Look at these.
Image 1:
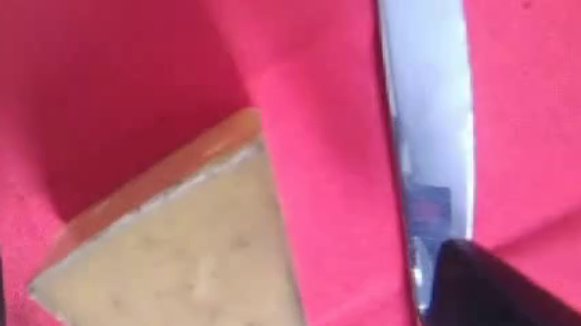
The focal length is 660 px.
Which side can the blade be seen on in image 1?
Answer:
right
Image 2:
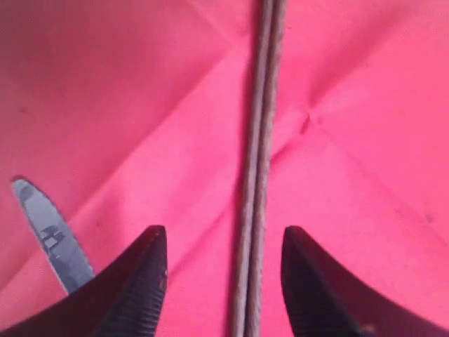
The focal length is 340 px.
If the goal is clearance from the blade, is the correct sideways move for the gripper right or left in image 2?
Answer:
right
